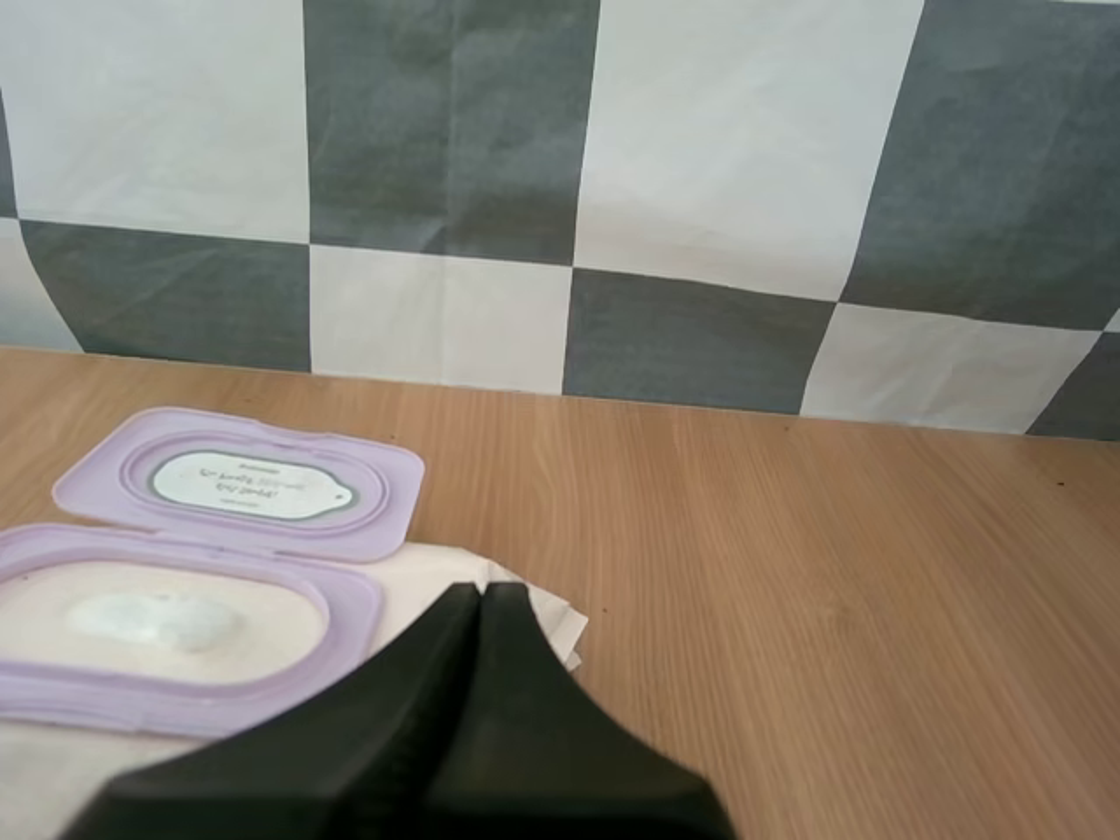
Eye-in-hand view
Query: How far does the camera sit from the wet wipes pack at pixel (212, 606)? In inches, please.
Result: The camera is 7.1 in from the wet wipes pack at pixel (212, 606).
